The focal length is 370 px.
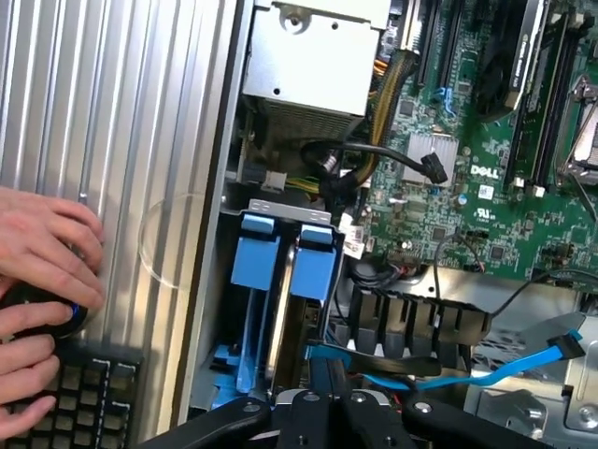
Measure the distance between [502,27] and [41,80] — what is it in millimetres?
414

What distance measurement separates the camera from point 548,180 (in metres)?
0.34

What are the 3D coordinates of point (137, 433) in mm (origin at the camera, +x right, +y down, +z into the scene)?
(-162, 206, 367)

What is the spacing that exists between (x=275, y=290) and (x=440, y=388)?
6.14 inches

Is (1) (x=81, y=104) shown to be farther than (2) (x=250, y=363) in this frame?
Yes

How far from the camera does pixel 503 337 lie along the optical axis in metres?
0.37

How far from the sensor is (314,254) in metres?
0.20

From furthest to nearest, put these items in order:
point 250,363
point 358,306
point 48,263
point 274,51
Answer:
point 48,263
point 358,306
point 250,363
point 274,51

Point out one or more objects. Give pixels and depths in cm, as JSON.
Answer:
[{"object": "keyboard", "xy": [89, 394], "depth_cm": 33.3}, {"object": "thin dark slab", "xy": [297, 327], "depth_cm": 21.1}]

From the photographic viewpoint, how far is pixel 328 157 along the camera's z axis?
0.34 meters

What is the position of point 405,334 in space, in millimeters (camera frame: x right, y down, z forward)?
(80, 79, 275)

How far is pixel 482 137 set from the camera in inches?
13.28

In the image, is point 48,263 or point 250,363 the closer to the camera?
point 250,363

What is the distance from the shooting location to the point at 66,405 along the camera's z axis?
0.33 m

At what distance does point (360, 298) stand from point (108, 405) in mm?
256

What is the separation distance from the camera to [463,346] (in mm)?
273

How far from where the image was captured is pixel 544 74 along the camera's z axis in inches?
12.39

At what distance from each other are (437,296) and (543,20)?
221mm
